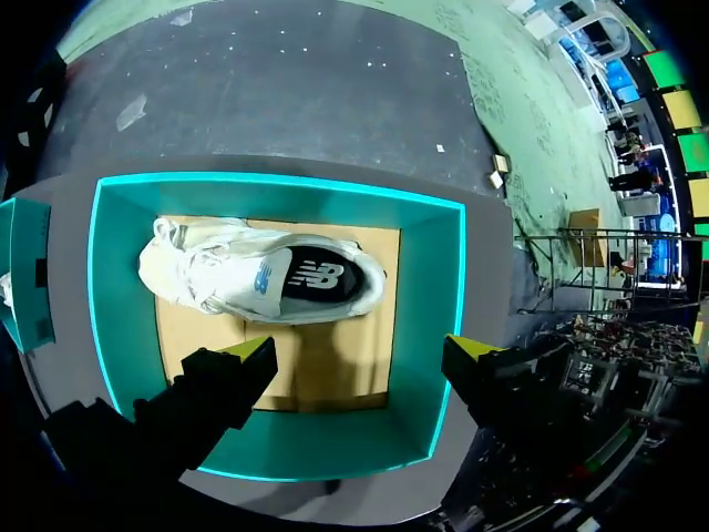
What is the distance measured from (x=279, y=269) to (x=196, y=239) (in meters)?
0.107

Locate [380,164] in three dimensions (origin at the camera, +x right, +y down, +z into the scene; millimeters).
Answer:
(112, -479, 1179)

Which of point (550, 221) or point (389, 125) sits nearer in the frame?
point (389, 125)

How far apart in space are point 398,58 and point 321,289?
1805 mm

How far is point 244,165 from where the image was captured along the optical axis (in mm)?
288

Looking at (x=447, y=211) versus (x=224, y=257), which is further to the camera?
(x=447, y=211)

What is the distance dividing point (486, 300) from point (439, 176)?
107.0cm

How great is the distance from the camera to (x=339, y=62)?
44.25 inches

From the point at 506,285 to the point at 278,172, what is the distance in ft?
1.540

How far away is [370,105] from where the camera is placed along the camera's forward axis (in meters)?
1.172

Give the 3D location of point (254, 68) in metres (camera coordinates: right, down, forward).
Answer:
(-0.627, -1.115, 0.964)

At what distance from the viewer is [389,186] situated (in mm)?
339

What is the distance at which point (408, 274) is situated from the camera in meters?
0.306

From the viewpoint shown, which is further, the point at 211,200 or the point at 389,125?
the point at 389,125

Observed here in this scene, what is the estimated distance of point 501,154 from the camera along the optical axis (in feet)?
4.715

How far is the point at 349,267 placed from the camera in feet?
0.865

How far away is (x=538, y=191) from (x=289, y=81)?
2129mm

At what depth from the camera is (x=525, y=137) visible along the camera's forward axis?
1603 millimetres

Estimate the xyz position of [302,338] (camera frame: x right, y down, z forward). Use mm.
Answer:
(-75, 111, 293)

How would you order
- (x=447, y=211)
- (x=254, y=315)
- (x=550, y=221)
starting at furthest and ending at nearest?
(x=550, y=221) > (x=447, y=211) > (x=254, y=315)

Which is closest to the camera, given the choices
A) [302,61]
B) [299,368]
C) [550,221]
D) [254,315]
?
[254,315]

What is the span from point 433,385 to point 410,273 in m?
0.145

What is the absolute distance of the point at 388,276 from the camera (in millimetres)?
329
